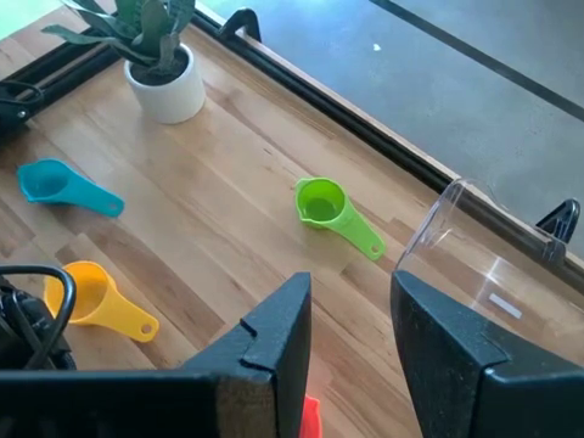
> Turning the image 90 degrees clockwise, in which half would the yellow cup at <104, 309> land, top or bottom?
top
> Scanning the image from left to right, is the green cup at <325, 207> passed before the yellow cup at <104, 309>?
no
